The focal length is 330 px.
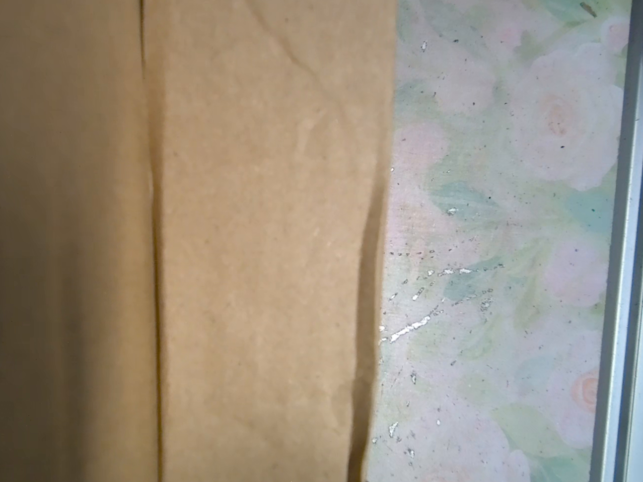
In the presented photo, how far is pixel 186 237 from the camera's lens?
58 millimetres

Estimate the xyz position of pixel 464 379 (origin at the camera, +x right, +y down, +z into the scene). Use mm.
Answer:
(101, 96, 258)

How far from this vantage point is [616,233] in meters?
0.295

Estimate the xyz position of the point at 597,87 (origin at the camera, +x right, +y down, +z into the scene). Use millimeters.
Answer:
(192, -100, 301)

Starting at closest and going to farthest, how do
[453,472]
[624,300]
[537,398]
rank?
[453,472] → [537,398] → [624,300]

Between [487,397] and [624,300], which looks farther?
[624,300]

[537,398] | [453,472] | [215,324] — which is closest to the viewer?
[215,324]

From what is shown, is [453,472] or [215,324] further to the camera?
[453,472]

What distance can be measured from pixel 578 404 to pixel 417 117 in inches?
9.03

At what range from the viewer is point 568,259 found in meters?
0.285

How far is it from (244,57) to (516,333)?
27.5 centimetres

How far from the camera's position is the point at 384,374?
0.245 m

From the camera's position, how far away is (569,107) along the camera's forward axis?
0.968 feet

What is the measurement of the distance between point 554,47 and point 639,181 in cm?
11.0

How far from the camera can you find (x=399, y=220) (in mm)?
258

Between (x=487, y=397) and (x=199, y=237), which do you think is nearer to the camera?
(x=199, y=237)

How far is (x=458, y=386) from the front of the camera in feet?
0.843

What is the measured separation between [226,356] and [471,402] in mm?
253

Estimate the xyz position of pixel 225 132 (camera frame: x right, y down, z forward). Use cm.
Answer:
(-1.8, -1.8, 6.2)

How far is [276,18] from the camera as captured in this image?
0.066 metres

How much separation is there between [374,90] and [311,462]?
69mm

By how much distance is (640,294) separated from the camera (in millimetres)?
295

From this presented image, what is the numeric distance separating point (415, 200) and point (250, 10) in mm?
212
